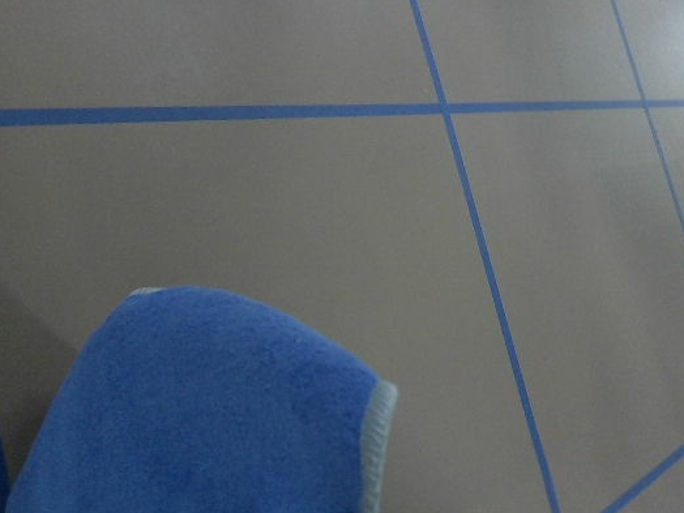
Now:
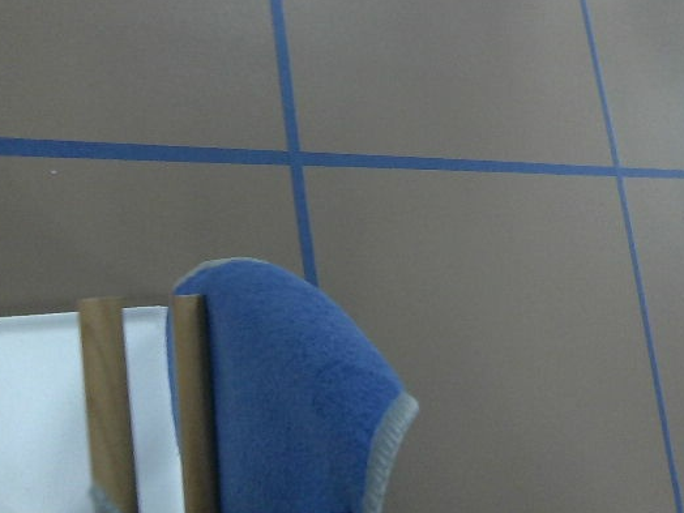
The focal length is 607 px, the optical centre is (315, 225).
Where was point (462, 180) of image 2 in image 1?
[214, 133]
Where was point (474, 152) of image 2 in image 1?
[232, 97]
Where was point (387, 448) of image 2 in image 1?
moved
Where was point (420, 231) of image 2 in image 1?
[149, 201]
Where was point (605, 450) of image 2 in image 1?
[442, 438]
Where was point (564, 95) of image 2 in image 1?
[364, 25]
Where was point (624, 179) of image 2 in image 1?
[452, 117]
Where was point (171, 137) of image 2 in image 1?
out of view
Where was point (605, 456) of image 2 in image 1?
[442, 445]
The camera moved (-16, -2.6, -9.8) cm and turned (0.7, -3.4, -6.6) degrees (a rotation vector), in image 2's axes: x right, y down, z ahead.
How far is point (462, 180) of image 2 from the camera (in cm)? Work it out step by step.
Match in image 1: (214, 133)
Lens distortion: small
Corrected for the turn = (214, 133) rotated by (-0.7, 3.4, 6.6) degrees = (261, 132)
Shift in x = 261 - 462 = -201 px
Pixels from centre = 261 - 315 = -54 px
Depth = (focal length * move right - pixels from centre * move ahead) / shift = (607 * (-16) - (-54) * (-9.8)) / (-201) = (-9712 - 529.2) / (-201) = -10241.2 / (-201) = 51.0 cm
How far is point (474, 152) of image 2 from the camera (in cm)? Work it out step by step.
Match in image 1: (232, 97)
Lens distortion: small
Corrected for the turn = (232, 97) rotated by (-0.7, 3.4, 6.6) degrees = (283, 99)
Shift in x = 283 - 474 = -191 px
Pixels from centre = 283 - 315 = -32 px
Depth = (focal length * move right - pixels from centre * move ahead) / shift = (607 * (-16) - (-32) * (-9.8)) / (-191) = (-9712 - 313.6) / (-191) = -10025.6 / (-191) = 52.5 cm
